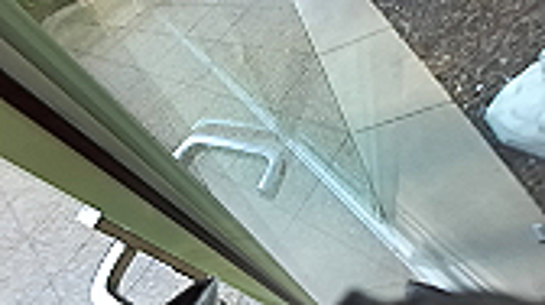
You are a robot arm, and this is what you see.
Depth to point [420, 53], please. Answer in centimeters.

152.8 centimeters

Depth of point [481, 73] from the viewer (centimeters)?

133.3 centimeters

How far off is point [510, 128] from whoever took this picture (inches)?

41.5 inches

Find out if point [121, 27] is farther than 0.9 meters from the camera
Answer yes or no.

no

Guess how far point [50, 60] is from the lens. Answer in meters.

0.192 meters

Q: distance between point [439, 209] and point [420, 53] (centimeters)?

85.9 centimeters

